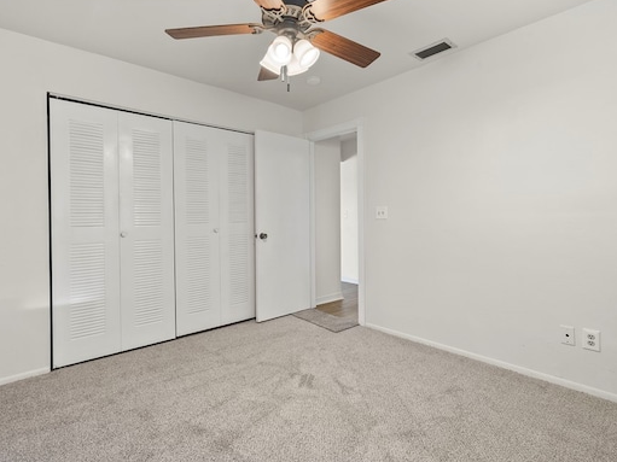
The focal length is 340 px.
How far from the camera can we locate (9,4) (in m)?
1.90

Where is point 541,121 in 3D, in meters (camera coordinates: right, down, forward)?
(1.51, -0.72, 2.26)

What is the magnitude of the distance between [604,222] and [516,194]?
1.62ft

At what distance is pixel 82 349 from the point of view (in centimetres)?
252

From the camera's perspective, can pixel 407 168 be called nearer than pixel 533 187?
No

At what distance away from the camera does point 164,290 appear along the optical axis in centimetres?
295

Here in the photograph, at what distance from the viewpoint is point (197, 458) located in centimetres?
153

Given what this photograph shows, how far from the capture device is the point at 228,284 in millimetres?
3393

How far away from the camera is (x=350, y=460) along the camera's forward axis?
154cm

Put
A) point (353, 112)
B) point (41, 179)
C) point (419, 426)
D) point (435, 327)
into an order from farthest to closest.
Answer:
point (353, 112) > point (435, 327) > point (41, 179) > point (419, 426)

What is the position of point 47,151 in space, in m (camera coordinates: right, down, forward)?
(-1.85, -0.57, 2.34)

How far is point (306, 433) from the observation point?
172cm

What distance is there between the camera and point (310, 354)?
269 centimetres

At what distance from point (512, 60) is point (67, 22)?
2.96 meters

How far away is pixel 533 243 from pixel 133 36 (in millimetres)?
3061

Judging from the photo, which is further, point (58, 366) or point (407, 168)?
point (407, 168)

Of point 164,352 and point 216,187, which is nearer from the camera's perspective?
point 164,352

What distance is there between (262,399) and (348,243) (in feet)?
13.2

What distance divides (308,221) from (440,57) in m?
2.06

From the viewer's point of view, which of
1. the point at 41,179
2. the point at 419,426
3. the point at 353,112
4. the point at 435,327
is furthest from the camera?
the point at 353,112

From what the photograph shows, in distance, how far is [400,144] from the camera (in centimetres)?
307

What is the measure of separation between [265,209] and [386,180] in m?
1.25

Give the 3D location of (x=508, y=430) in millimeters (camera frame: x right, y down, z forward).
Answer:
(1005, 1000, 1775)
